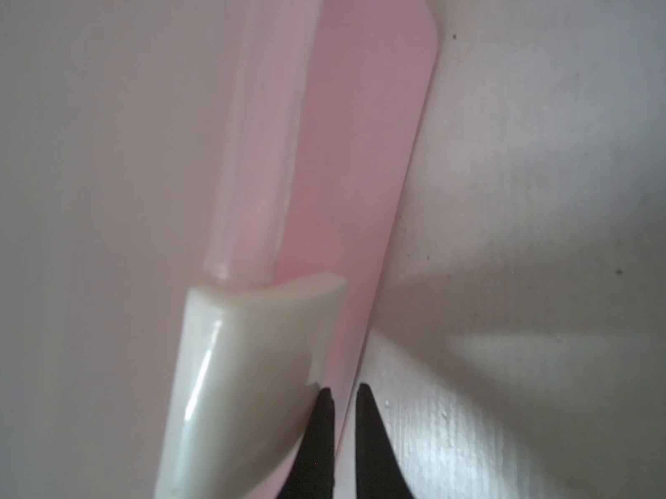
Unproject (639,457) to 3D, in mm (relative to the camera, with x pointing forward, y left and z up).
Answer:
(73, -79, -50)

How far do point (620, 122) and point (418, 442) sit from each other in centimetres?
11.7

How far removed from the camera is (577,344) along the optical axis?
0.081m

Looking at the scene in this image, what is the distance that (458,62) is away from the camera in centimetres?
10.5

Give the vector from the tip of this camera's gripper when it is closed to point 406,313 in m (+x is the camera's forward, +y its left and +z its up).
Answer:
(0.020, -0.030, 0.025)

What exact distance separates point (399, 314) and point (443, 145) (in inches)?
2.57

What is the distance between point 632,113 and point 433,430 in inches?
4.39

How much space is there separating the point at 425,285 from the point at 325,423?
6.0 centimetres

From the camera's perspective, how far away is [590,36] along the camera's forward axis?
0.267 ft

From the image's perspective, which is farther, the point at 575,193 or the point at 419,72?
the point at 419,72

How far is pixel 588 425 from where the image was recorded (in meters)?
0.079

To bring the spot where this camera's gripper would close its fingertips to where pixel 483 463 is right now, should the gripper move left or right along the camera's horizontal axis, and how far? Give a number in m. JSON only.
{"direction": "right", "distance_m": 0.051}

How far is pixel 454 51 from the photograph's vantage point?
106mm

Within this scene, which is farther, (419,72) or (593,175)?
(419,72)

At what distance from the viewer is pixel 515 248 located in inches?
3.62

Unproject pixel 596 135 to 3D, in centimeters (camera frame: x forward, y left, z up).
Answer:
(8.0, -7.5, 3.1)

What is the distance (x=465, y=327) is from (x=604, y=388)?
0.037 metres

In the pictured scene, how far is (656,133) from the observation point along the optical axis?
2.86 inches

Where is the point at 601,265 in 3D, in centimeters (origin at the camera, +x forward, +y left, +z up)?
(7.9, -7.5, -0.4)

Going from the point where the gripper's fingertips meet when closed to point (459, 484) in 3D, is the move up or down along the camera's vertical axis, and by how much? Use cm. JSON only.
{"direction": "down", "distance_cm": 2.8}

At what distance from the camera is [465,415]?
0.100m

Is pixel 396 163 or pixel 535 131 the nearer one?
pixel 535 131

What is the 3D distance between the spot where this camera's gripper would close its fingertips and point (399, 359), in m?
0.035

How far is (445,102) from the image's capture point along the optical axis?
0.108 meters
